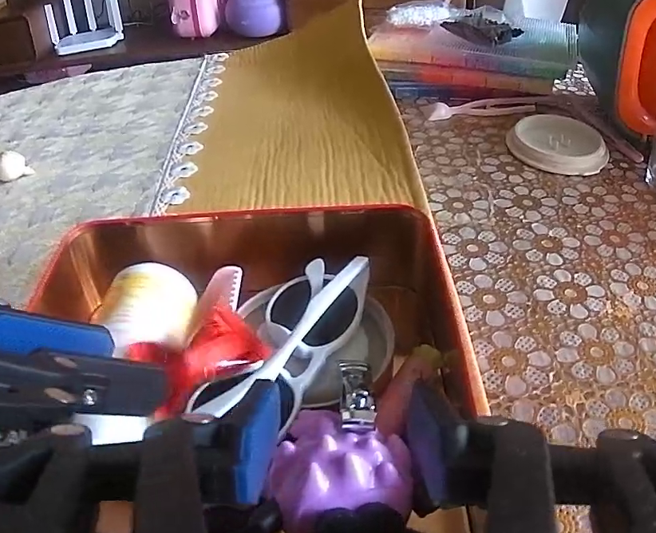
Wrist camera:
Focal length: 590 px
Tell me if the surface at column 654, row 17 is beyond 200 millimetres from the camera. yes
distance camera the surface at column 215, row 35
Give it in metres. approx. 1.67 metres
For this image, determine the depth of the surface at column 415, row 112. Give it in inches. approx. 20 inches
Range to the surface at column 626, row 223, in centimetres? approx. 37 centimetres
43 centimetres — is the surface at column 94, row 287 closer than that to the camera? yes
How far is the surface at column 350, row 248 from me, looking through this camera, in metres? approx. 0.30 metres
